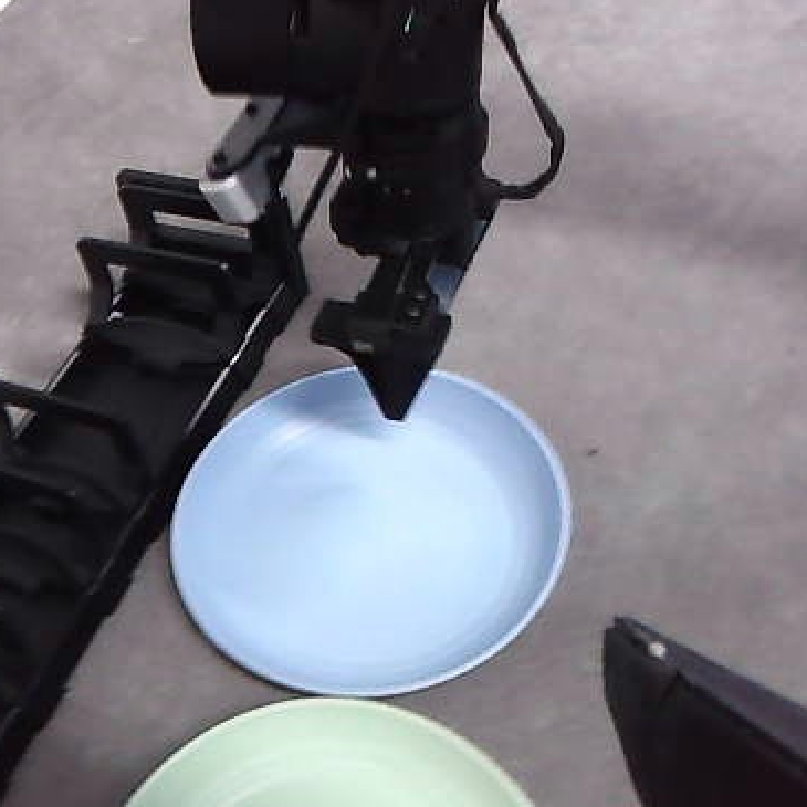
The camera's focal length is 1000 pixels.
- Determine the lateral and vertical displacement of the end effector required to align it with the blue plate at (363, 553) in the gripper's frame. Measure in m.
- 0.049 m to the right, 0.159 m down
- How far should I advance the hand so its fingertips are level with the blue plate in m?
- around 0.354 m
